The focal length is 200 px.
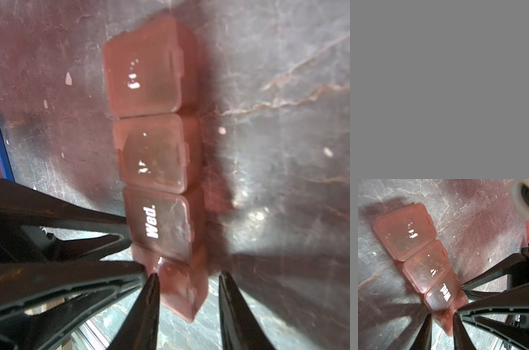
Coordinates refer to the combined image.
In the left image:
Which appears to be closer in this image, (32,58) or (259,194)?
(259,194)

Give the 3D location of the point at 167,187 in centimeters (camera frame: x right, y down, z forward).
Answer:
(-0.3, 0.5, 8.2)

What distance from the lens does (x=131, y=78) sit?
79 mm

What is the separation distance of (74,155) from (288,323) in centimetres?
17.5

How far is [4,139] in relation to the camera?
11.16 inches

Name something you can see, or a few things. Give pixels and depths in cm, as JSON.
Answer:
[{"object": "strip", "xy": [159, 151], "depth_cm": 7.9}]

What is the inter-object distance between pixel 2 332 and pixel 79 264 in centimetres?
4.1

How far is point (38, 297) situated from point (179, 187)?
0.066 m

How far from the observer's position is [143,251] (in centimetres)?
10.3

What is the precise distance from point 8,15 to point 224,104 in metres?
0.226

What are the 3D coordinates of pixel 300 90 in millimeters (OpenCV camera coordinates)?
(42, -26, 64)

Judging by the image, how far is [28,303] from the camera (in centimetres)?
7.9

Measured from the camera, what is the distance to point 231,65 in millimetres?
76

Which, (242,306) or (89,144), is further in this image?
(89,144)

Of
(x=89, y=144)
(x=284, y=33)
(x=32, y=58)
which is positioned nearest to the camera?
(x=284, y=33)

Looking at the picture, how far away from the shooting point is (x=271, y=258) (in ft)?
0.276

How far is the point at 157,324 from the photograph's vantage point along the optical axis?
0.087 metres

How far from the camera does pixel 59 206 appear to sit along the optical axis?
0.108m
